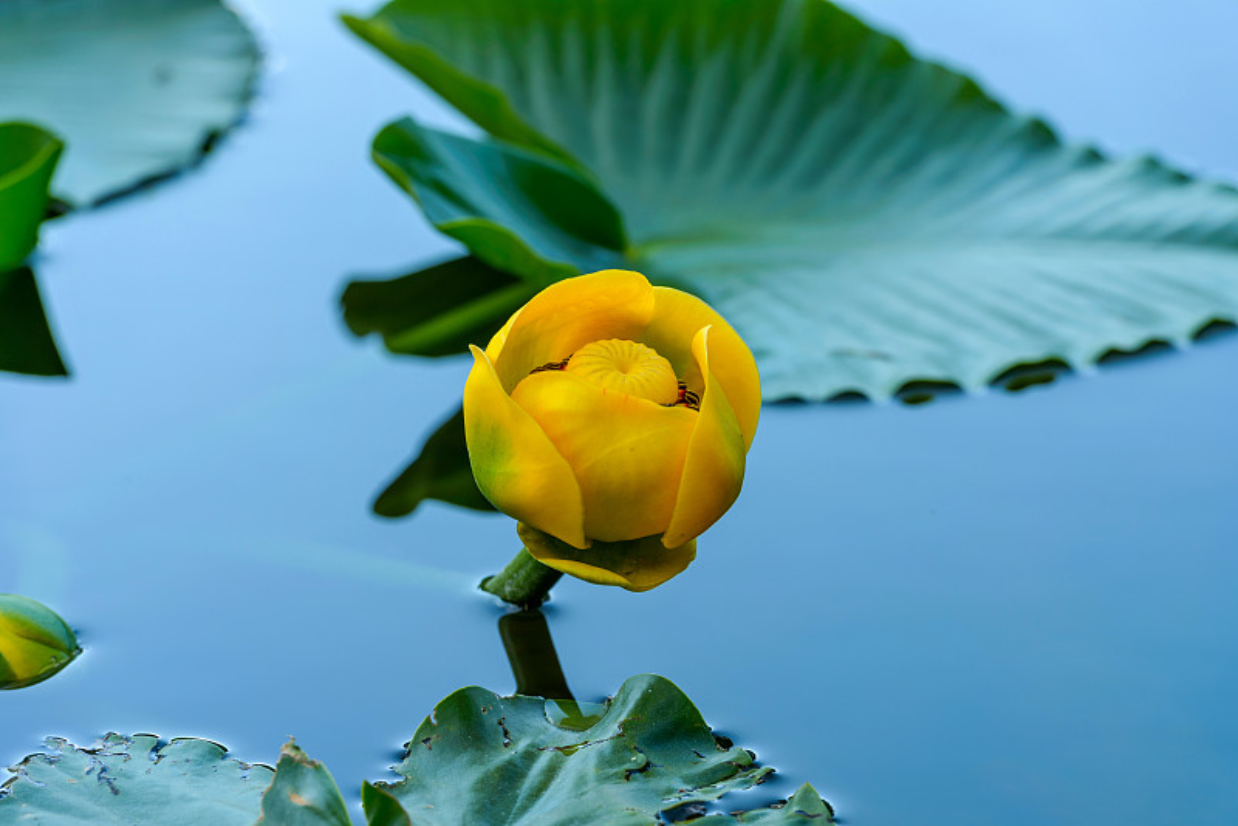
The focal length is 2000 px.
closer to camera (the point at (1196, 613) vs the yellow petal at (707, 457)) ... the yellow petal at (707, 457)
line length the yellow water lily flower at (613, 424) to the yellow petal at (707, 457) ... 19mm
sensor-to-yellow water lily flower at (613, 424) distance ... 386mm
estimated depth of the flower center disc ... 400mm
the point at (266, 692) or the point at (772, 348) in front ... the point at (266, 692)
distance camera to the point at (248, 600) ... 464mm
